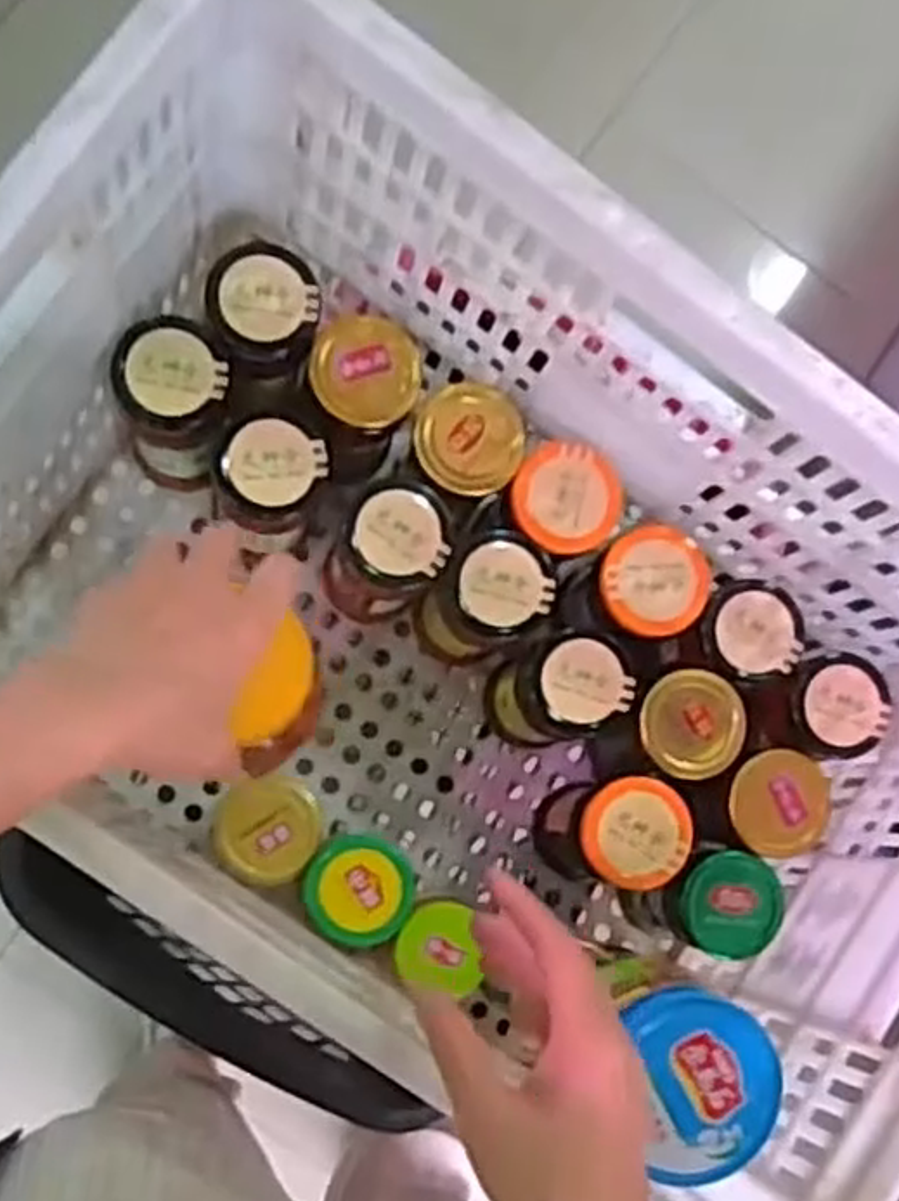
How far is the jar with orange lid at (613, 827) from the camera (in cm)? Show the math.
Edge pixels: (531, 834), (695, 834)
Real span ~ 10.4 cm
Span in the image = 695 - 531 = 164 px
Focal length ~ 1170 px
Distance = focal length * real span / span in the image = 1170 * 10.4 / 164 = 74.2 cm
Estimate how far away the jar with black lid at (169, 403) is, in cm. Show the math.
Edge pixels: (169, 315), (169, 488)
Real span ~ 10.6 cm
Span in the image = 488 - 315 = 173 px
Distance = focal length * real span / span in the image = 1170 * 10.6 / 173 = 71.7 cm
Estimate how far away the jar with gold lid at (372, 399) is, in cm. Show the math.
Edge pixels: (357, 311), (357, 484)
Real span ~ 10.8 cm
Span in the image = 484 - 311 = 173 px
Distance = focal length * real span / span in the image = 1170 * 10.8 / 173 = 73.0 cm
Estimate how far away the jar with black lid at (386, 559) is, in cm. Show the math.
Edge pixels: (433, 494), (338, 611)
Real span ~ 9.4 cm
Span in the image = sqrt((433 - 338)**2 + (611 - 494)**2) = 151 px
Distance = focal length * real span / span in the image = 1170 * 9.4 / 151 = 72.8 cm
